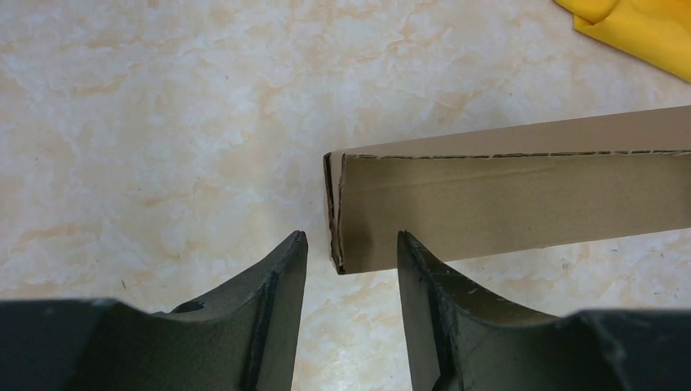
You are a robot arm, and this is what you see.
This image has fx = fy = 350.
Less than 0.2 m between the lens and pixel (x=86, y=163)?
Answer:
No
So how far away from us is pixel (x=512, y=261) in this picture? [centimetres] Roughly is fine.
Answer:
That's 36 cm.
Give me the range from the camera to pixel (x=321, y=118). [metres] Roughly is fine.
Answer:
Roughly 0.37 m.
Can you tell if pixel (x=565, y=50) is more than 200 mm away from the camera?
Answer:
Yes
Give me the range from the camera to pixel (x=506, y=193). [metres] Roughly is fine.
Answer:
About 0.18 m from the camera.
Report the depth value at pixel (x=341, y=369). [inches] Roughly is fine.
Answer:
Estimated at 13 in.
